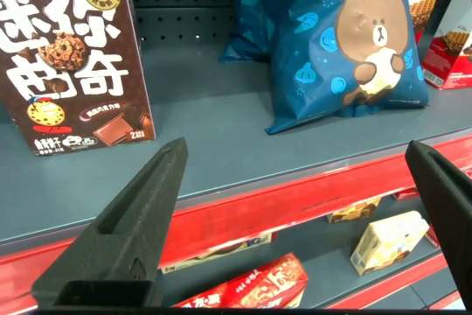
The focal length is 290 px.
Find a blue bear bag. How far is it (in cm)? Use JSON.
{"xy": [350, 60], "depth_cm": 26.0}
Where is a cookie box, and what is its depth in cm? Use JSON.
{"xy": [71, 71], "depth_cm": 19.2}
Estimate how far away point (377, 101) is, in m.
0.297
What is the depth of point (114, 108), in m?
0.222
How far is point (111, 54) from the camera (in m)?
0.198
